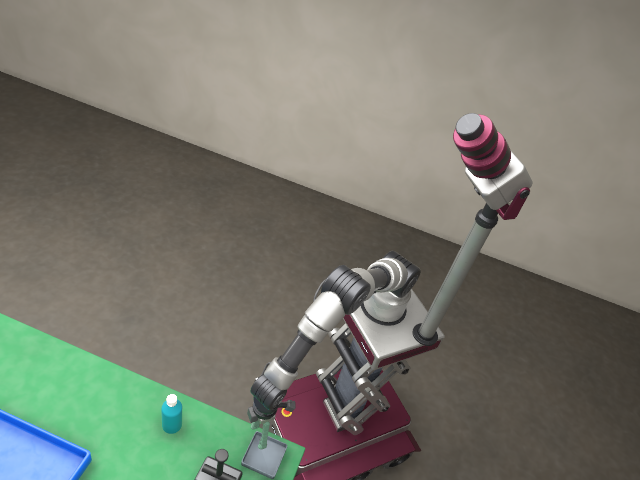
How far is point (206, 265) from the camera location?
3303 millimetres

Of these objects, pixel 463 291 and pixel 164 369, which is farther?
pixel 463 291

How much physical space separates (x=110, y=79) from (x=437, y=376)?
3.151 metres

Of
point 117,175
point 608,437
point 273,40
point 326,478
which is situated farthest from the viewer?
point 117,175

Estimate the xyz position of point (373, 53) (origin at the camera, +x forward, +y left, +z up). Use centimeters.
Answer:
(322.0, -32.2, 112.2)

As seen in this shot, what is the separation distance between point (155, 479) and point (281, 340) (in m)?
1.372

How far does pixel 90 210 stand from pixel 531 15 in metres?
2.844

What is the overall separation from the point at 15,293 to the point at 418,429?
2.280 meters

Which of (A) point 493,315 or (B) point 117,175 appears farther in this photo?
(B) point 117,175

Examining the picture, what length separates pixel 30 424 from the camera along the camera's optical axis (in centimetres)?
168.4

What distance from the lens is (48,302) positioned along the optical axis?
9.540 ft

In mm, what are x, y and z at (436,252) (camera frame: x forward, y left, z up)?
(3786, -824, -88)

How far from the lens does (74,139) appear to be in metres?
3.922

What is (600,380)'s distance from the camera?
3241 mm

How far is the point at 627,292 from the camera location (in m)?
3.662

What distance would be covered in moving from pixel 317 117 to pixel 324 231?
2.554 feet

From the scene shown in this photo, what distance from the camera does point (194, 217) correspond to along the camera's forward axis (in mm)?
3581

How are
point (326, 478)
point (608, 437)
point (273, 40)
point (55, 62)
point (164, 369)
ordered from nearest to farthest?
point (326, 478), point (164, 369), point (608, 437), point (273, 40), point (55, 62)

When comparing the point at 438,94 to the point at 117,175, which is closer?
the point at 438,94

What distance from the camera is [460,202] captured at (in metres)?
3.664

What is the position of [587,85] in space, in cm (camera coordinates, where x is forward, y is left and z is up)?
(292.9, -146.4, 84.5)

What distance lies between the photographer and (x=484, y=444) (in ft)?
9.162

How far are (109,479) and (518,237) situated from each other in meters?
2.955
